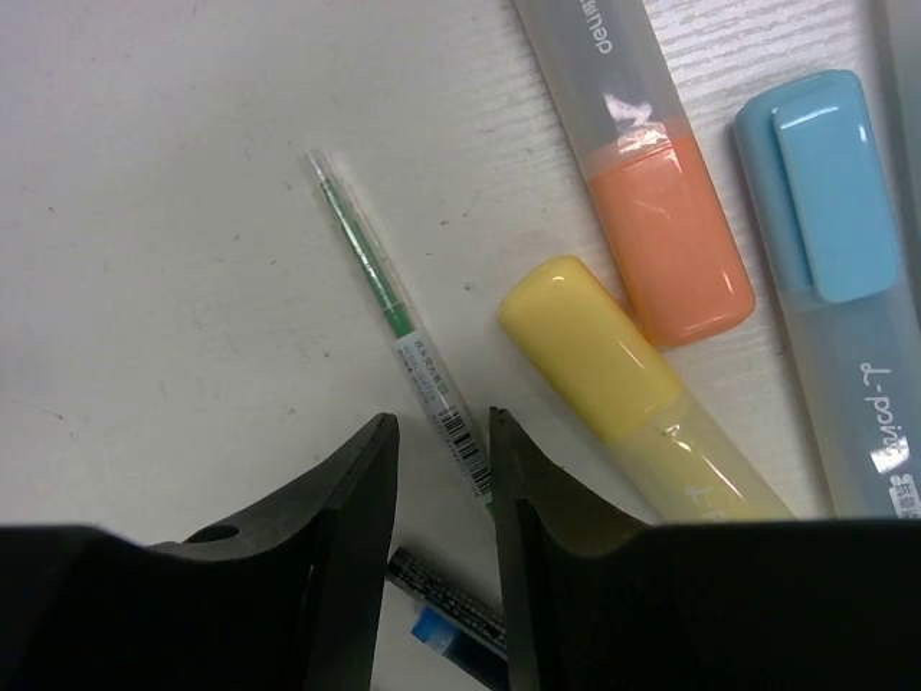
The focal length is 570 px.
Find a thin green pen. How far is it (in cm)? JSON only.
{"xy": [377, 288], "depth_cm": 15.1}
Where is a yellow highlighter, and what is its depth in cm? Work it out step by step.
Position in the image: (612, 375)
Opposite edges: (603, 444), (681, 378)
Span in the image = √((681 - 603)² + (444 - 378)²) = 102 px
Real span ≈ 2.3 cm
Depth = focal length · real span / span in the image = 570 · 2.3 / 102 = 12.9 cm
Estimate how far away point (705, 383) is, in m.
0.14
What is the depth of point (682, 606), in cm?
3.1
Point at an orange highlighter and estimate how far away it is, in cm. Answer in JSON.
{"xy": [648, 189], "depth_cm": 11.5}
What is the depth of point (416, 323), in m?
0.15
